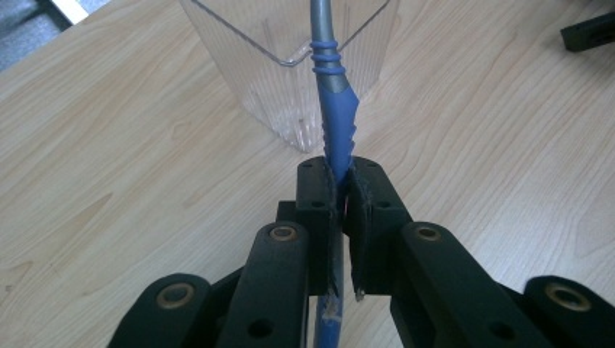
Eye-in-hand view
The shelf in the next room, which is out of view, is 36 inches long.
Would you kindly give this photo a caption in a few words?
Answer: Black gripper holding a blue-handled object
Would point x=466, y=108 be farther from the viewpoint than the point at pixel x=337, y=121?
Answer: Yes.
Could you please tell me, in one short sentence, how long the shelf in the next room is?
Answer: The shelf in the next room is 36 inches long.
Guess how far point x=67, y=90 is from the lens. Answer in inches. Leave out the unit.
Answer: 12
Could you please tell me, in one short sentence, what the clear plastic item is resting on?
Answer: The clear plastic item is resting on a light wood-grain surface.
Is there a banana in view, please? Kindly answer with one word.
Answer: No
